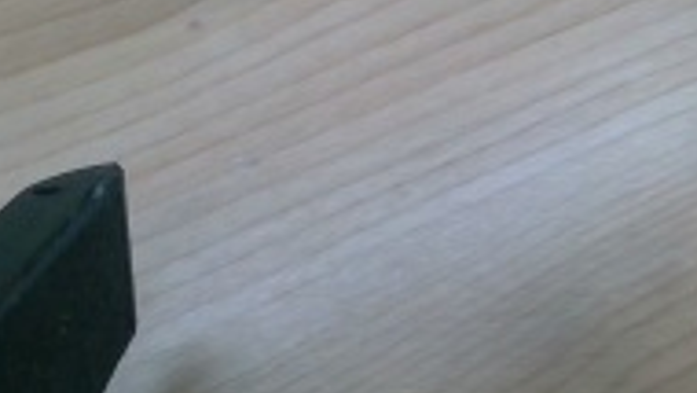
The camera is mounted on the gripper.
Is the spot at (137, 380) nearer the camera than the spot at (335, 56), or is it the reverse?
The spot at (137, 380)
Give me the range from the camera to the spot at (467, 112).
13.5 centimeters
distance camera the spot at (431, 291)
11.9 centimeters
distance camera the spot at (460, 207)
12.6 centimeters
